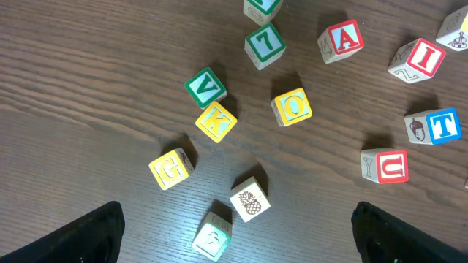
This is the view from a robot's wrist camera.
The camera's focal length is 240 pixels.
Operator: Is the measured width of the yellow cube at (216, 120) below 4 centimeters?
Robot: Yes
Operator: Which way, up or down in the image, would the yellow cube at (216, 120) have to slide to end up at the pineapple-faced cube at (249, 200)?
Robot: Down
